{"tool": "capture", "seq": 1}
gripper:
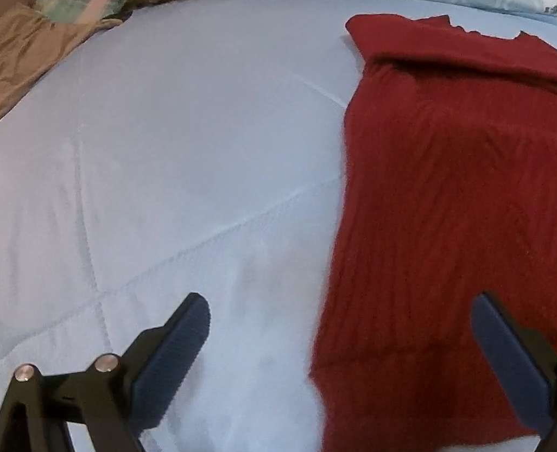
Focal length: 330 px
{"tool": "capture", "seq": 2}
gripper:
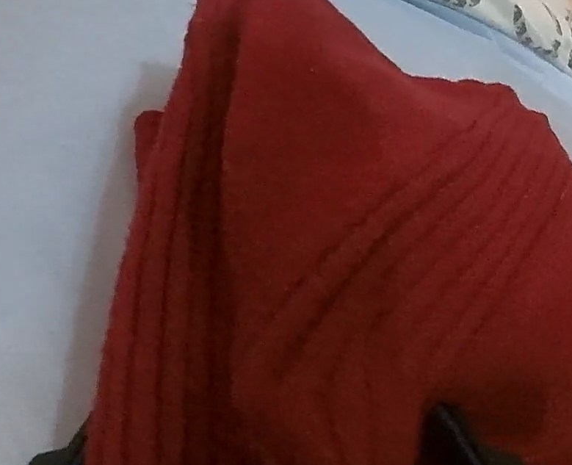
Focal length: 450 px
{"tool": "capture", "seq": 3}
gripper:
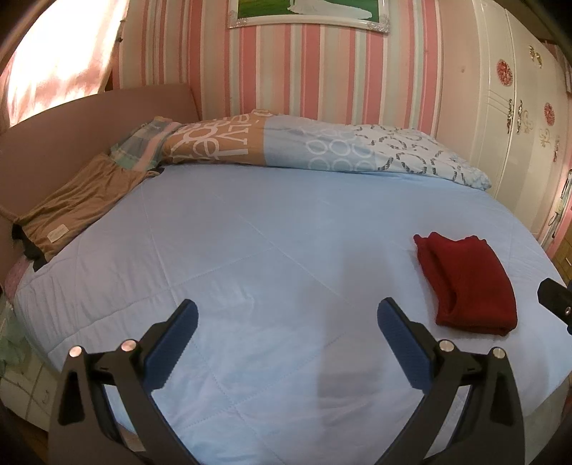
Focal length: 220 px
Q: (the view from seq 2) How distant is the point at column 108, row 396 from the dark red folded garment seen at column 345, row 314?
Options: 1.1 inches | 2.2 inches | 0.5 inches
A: 2.2 inches
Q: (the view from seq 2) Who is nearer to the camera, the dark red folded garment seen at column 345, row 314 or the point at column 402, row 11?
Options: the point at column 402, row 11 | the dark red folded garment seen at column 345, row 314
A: the dark red folded garment seen at column 345, row 314
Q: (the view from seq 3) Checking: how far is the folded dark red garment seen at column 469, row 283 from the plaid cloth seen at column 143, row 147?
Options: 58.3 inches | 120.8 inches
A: 58.3 inches
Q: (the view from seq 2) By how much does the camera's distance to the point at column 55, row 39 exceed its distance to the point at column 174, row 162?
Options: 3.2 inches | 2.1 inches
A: 3.2 inches
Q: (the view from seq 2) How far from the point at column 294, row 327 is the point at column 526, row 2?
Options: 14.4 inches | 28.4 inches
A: 28.4 inches
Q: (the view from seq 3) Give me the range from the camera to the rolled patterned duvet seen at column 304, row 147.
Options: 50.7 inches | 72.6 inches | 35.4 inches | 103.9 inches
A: 35.4 inches
